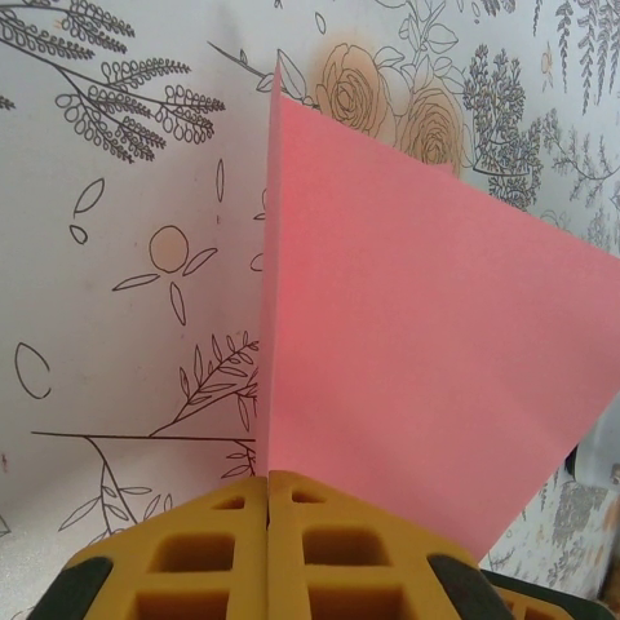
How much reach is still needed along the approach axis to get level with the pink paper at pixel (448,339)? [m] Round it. 0.06 m.
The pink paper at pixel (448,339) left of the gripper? No.
